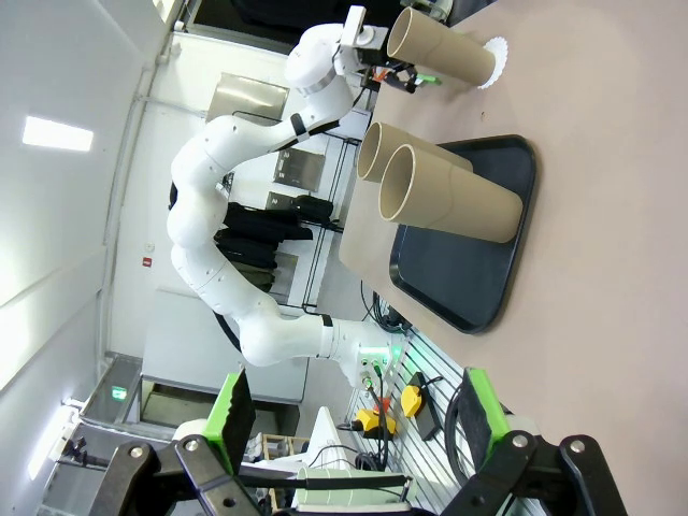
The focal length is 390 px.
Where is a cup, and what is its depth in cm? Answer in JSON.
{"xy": [428, 192], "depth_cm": 38.3}
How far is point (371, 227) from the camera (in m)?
0.925
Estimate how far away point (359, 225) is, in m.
1.024
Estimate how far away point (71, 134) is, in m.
2.535
